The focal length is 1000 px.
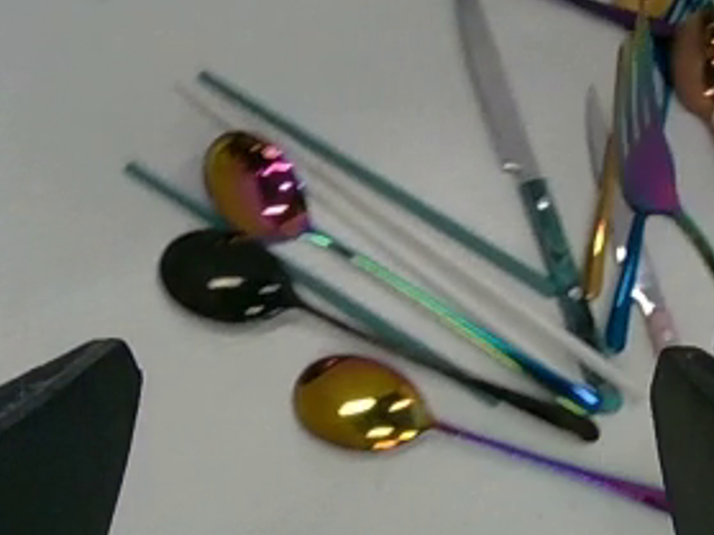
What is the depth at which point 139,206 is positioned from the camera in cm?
41.1

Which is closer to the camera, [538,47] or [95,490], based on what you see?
[95,490]

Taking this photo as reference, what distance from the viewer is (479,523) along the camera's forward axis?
0.427 metres

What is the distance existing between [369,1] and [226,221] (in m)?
0.132

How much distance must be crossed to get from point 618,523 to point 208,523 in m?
0.185

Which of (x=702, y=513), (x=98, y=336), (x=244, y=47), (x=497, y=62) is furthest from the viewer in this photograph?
(x=497, y=62)

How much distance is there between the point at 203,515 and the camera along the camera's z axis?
39.3 cm

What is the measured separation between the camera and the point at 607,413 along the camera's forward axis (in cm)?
45.9

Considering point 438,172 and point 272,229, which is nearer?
point 272,229

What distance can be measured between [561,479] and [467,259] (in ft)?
0.352

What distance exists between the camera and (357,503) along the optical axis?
413 mm

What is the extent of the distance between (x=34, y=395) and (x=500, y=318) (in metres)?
0.347

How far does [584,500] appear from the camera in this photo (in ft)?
1.462

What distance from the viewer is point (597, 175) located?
1.597ft

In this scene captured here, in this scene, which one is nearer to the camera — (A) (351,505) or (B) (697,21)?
(A) (351,505)

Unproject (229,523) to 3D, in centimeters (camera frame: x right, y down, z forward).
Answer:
(-4.9, 9.9, 39.5)

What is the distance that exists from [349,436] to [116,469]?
262 mm

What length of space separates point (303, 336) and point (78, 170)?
112 mm

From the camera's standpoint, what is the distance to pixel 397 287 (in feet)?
1.439

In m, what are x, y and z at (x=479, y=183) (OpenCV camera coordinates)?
(0.058, -0.039, 0.465)

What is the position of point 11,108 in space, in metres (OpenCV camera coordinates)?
(-0.136, -0.063, 0.404)

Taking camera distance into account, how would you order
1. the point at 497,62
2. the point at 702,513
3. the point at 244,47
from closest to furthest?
the point at 702,513 → the point at 244,47 → the point at 497,62

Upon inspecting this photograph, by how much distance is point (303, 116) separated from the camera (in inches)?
17.45
